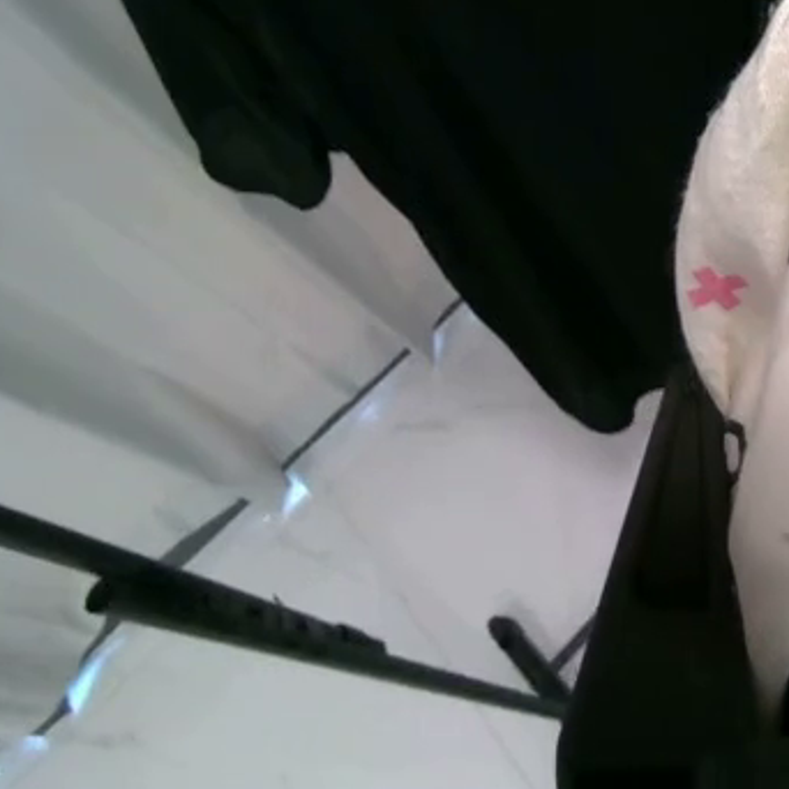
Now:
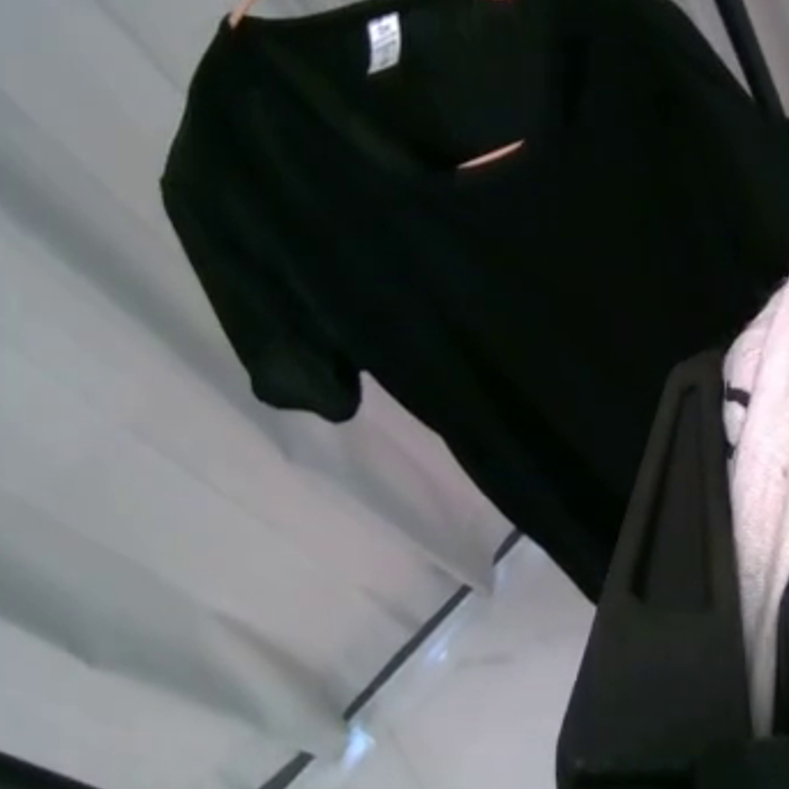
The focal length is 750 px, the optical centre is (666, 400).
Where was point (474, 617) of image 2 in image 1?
[410, 380]
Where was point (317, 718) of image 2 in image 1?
[255, 469]
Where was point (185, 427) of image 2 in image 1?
[94, 167]
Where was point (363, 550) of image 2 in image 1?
[297, 311]
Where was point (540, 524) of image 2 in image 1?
[515, 318]
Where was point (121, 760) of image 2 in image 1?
[59, 499]
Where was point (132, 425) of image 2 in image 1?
[30, 159]
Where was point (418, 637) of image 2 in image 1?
[356, 398]
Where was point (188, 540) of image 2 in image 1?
[108, 291]
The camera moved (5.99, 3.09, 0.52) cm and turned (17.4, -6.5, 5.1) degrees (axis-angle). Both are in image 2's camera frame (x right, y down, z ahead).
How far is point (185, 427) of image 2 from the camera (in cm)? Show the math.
In image 1: (94, 167)
Lens distortion: too large to triangulate
Depth ≈ 115.0 cm
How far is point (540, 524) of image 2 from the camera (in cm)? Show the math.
In image 1: (515, 318)
Lens distortion: small
Without the rotation = (515, 318) rotated by (-17.4, 6.5, -5.1) degrees = (604, 557)
Disparity in x = 604 - 540 = 64 px
Pixels from centre = 604 - 666 = -62 px
Depth = (focal length × move right - pixels from centre × move ahead) / disparity = (750 × 5.99 - (-62) × 0.52) / 64 = (4492.5 - (-32.24)) / 64 = 4524.74 / 64 = 70.7 cm
